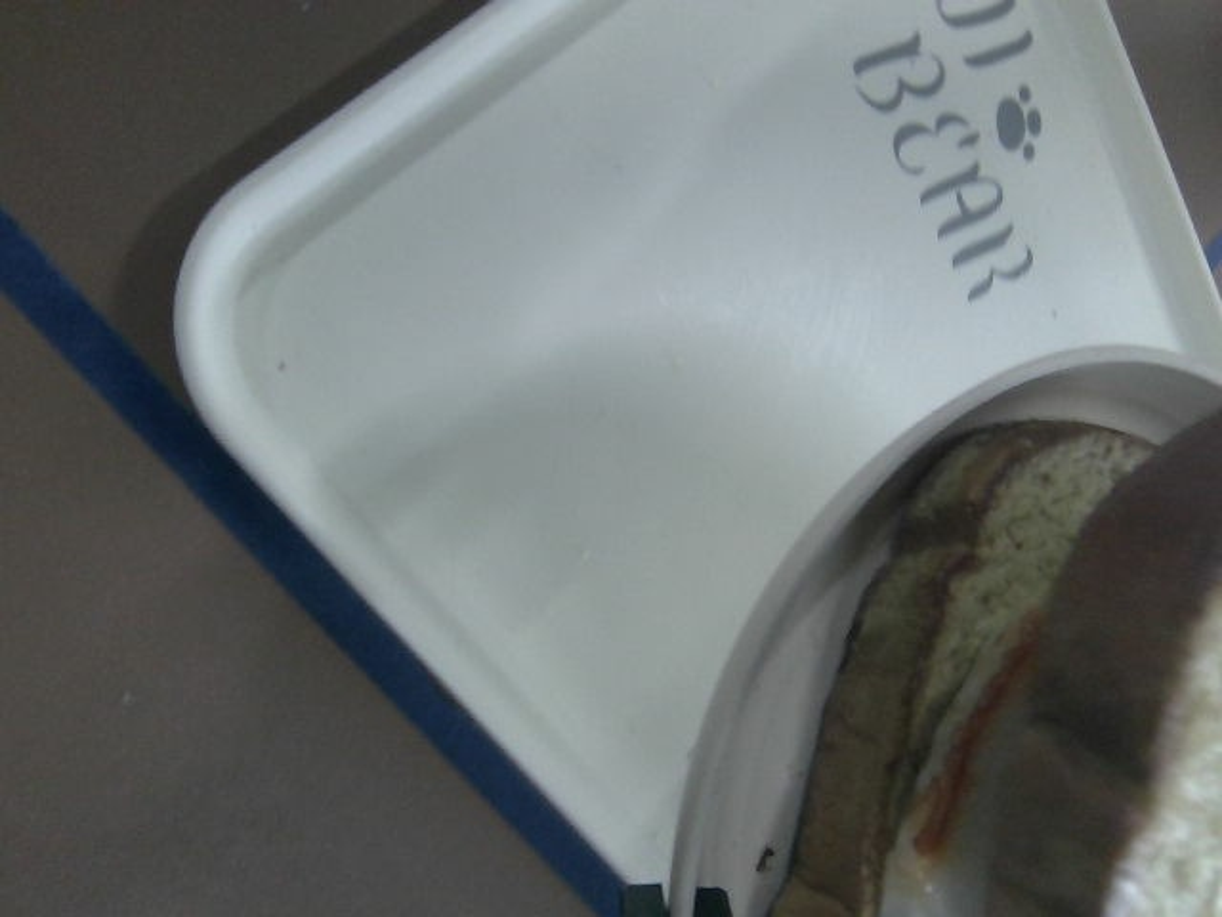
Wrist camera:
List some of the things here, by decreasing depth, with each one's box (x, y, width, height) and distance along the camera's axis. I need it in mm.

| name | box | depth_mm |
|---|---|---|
| white plastic tray | [178, 0, 1044, 881] | 206 |
| bread sandwich | [771, 420, 382, 497] | 154 |
| bread sandwich | [985, 415, 237, 502] | 125 |

